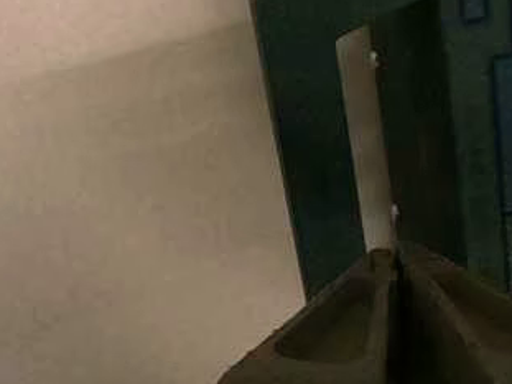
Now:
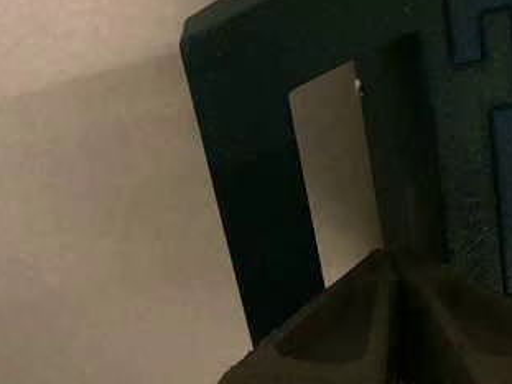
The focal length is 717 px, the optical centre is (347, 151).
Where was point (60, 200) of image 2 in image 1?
[111, 158]
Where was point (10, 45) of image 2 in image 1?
[74, 21]
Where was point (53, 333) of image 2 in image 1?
[99, 280]
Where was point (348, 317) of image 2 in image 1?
on the gripper
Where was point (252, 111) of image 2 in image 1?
[307, 55]
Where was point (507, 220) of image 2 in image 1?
[505, 149]
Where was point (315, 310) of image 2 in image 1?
on the gripper
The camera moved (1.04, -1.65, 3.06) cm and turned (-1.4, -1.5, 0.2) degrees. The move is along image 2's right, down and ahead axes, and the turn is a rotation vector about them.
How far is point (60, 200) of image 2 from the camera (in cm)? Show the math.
In image 1: (111, 158)
Lens distortion: small
Without the rotation = (111, 158) rotated by (1.4, 1.5, -0.2) degrees = (132, 141)
Parallax in x = 132 - 60 = 72 px
Pixels from centre = 132 - 347 = -215 px
Depth = (focal length * move right - pixels from centre * move ahead) / parallax = (717 * 1.04 - (-215) * 3.06) / 72 = (745.68 - (-657.9)) / 72 = 1403.58 / 72 = 19.5 cm
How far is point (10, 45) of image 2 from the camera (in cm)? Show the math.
In image 1: (74, 21)
Lens distortion: small
Without the rotation = (74, 21) rotated by (1.4, 1.5, -0.2) degrees = (94, 5)
Parallax in x = 94 - 10 = 84 px
Pixels from centre = 94 - 347 = -253 px
Depth = (focal length * move right - pixels from centre * move ahead) / parallax = (717 * 1.04 - (-253) * 3.06) / 84 = (745.68 - (-774.18)) / 84 = 1519.86 / 84 = 18.1 cm
